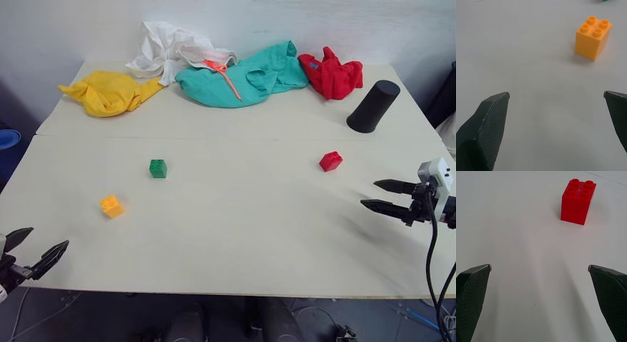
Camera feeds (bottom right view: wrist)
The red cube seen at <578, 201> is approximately 3.2 centimeters in width.
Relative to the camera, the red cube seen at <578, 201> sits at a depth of 15.7 centimeters.
